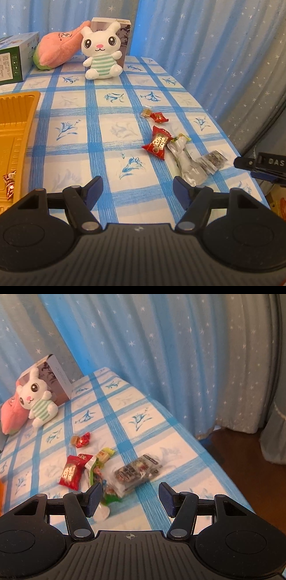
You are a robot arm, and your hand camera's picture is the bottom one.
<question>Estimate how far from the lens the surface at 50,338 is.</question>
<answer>538 millimeters</answer>
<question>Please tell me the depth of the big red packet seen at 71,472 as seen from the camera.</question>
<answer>280 millimeters</answer>
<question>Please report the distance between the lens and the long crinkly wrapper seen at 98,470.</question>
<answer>286 millimeters</answer>
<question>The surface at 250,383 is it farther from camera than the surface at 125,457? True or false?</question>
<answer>true</answer>
